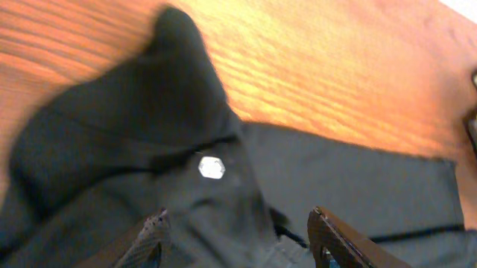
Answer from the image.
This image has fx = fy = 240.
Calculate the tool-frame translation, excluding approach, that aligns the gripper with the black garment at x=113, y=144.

Left 10.2 centimeters / down 2.1 centimeters.

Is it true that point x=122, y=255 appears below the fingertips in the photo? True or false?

True.

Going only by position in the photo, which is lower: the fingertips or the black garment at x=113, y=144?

The fingertips.

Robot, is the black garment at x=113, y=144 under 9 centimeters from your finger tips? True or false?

False.

